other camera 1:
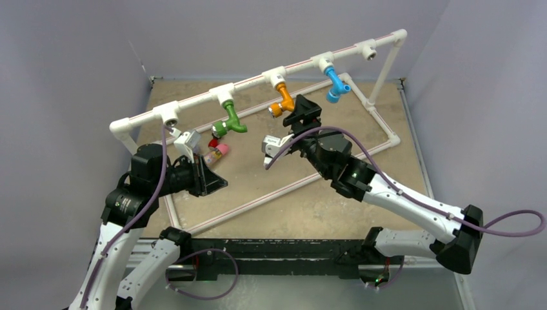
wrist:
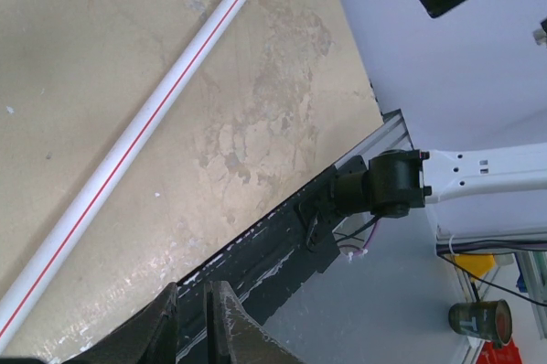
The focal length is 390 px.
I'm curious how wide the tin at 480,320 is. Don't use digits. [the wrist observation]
Seventy-five millimetres
